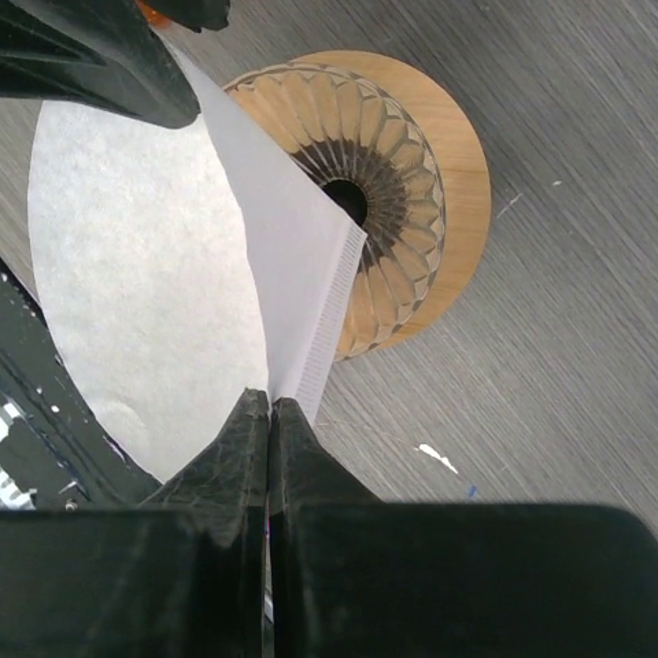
TCP approach offset of the round wooden disc	0.125 meters
the round wooden disc side relative to gripper (left/right)	right
